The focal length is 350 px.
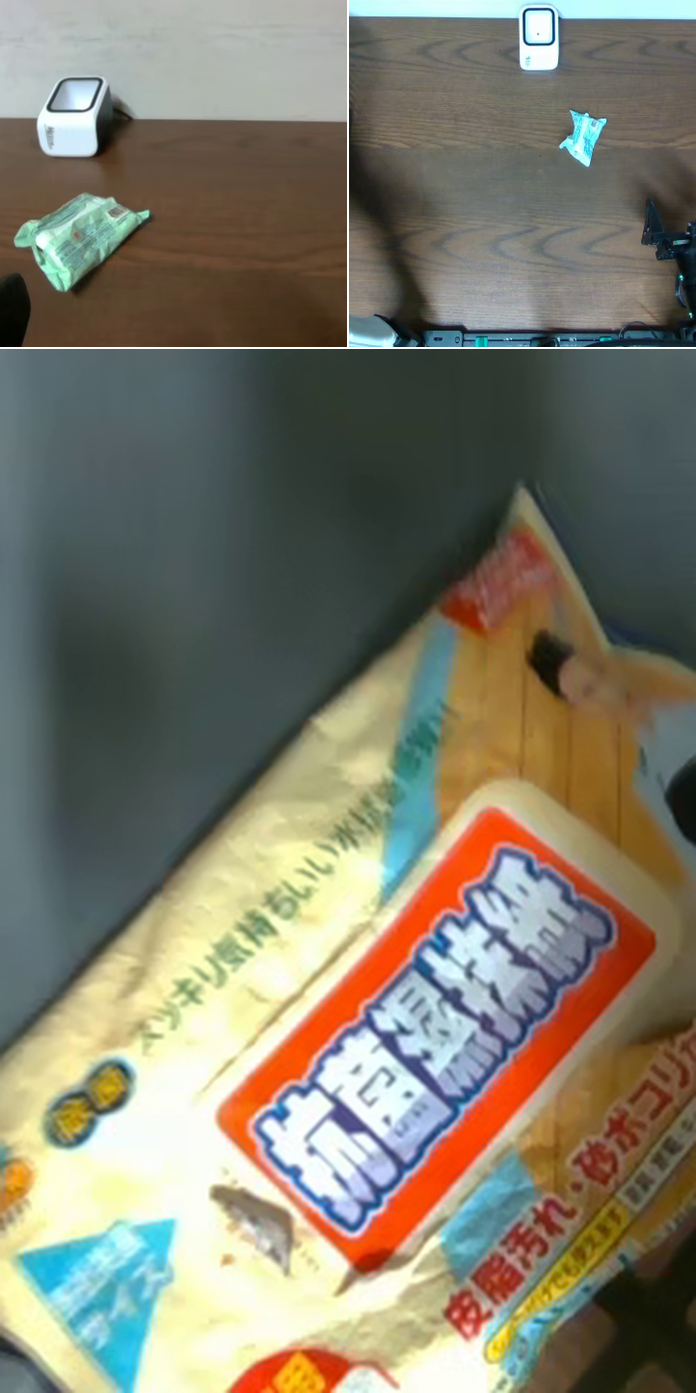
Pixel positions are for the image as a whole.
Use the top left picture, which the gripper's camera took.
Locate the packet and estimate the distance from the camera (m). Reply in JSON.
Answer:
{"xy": [80, 238], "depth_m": 0.317}

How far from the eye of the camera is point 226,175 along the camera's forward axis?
451 mm

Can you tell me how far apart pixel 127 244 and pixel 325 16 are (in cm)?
43.5

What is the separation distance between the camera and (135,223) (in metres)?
0.359

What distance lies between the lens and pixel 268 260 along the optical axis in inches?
12.52

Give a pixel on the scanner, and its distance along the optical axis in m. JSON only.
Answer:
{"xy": [75, 118], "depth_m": 0.489}

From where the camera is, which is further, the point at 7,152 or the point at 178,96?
the point at 178,96

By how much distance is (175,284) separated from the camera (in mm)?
304

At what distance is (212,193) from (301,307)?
0.579 feet

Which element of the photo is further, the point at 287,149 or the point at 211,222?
the point at 287,149

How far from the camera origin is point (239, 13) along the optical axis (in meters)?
0.517

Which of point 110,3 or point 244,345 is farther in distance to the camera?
point 110,3

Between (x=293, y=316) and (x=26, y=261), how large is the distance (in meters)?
0.249

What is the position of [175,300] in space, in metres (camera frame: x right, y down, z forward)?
(0.002, 0.106, 0.289)

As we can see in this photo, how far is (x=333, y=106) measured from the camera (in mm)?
565

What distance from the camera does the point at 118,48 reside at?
22.60 inches

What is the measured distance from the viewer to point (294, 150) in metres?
0.496

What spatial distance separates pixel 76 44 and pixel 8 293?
564 millimetres

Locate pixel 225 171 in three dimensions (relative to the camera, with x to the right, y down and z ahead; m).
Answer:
(0.070, -0.002, 0.456)
